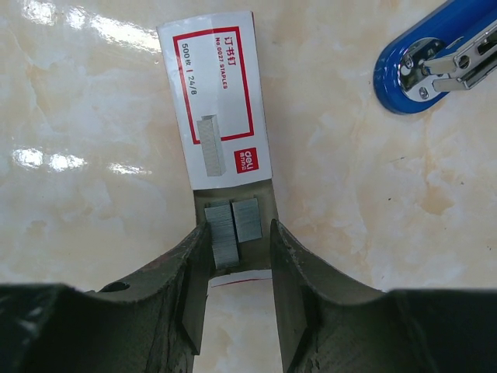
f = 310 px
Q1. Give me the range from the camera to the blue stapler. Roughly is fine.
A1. 5 in

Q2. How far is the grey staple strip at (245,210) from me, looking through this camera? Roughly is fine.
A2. 6 in

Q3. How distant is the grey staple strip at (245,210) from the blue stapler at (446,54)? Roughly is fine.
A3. 4 in

